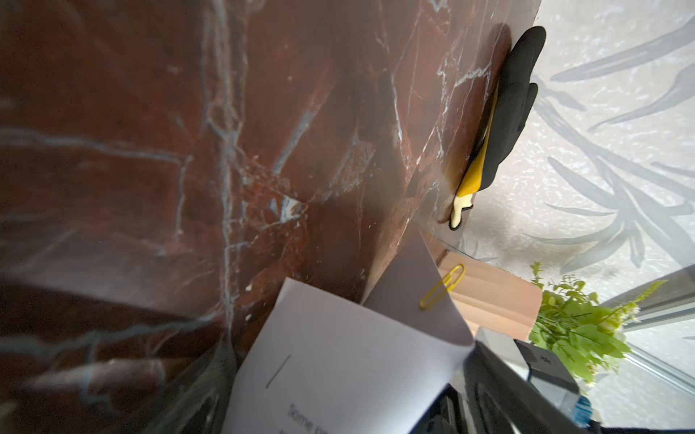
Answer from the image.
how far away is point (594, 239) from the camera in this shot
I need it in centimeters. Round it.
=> 49 cm
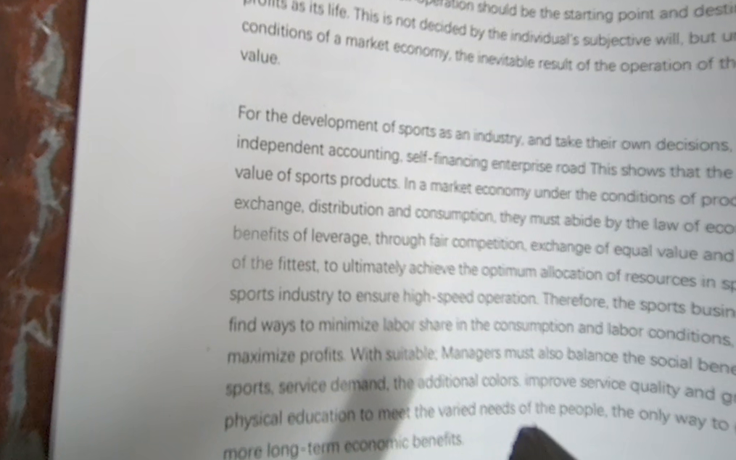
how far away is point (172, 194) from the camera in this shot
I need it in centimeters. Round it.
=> 10 cm
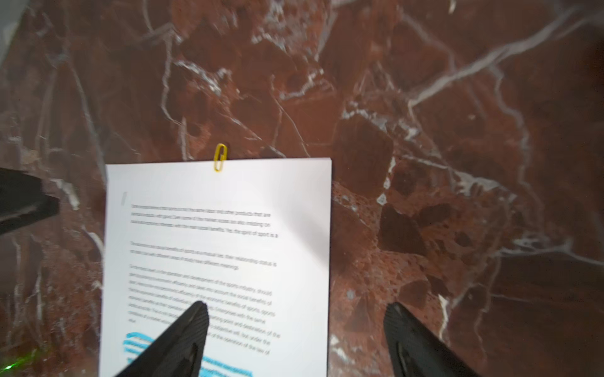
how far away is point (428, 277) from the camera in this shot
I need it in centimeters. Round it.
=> 12 cm
